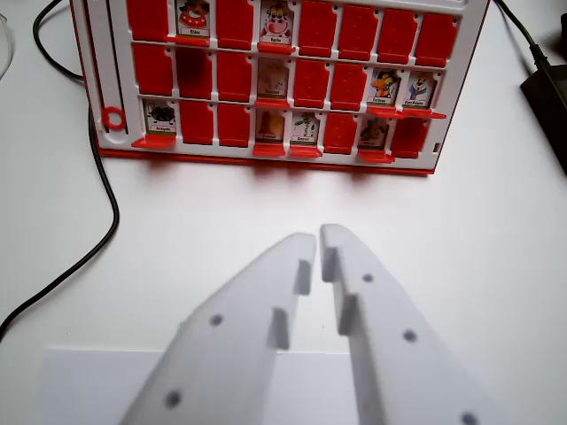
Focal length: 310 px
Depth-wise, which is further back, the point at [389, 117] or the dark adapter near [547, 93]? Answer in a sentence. The dark adapter near [547, 93] lies farther out.
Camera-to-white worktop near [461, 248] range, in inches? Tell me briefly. Maybe 11.2 inches.
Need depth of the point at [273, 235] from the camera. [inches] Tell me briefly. 10.7 inches or so.
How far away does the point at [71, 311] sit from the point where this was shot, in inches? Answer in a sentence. I'd estimate 9.3 inches.
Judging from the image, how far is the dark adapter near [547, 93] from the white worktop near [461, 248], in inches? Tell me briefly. Straight line: 8.1 inches.
